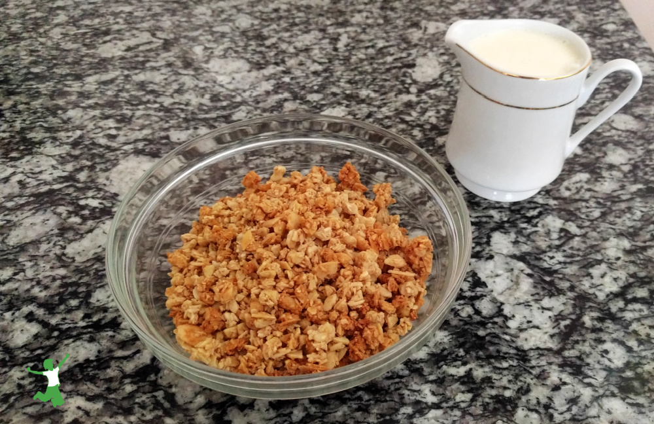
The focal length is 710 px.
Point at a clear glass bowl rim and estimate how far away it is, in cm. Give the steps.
Position in the image: (312, 377)
Opposite edges: (113, 291), (469, 252)
Size in pixels = sqrt((469 - 113)**2 + (291 - 252)**2) = 358 px
Actual size ~ 16.5 cm
Distance from the camera = focal length * actual size / size in pixels = 710 * 16.5 / 358 = 32.7 cm
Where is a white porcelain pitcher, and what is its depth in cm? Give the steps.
Position in the image: (520, 115)
Opposite edges: (459, 180), (585, 42)
Size in pixels = sqrt((585 - 459)**2 + (180 - 42)**2) = 187 px
Actual size ~ 10.3 cm
Distance from the camera = focal length * actual size / size in pixels = 710 * 10.3 / 187 = 39.1 cm
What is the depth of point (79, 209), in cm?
43.3
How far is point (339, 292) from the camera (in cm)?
34.8
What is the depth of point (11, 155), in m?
0.469
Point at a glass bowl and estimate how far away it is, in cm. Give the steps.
Position in the image: (223, 177)
Opposite edges: (108, 256), (464, 206)
Size in pixels = sqrt((464 - 108)**2 + (256 - 206)**2) = 359 px
Actual size ~ 20.6 cm
Distance from the camera = focal length * actual size / size in pixels = 710 * 20.6 / 359 = 40.7 cm
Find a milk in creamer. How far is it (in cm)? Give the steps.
Position in the image: (526, 53)
Opposite edges: (465, 46), (584, 63)
Size in pixels = sqrt((584 - 465)**2 + (63 - 46)**2) = 120 px
Actual size ~ 6.5 cm
Distance from the camera = focal length * actual size / size in pixels = 710 * 6.5 / 120 = 38.5 cm
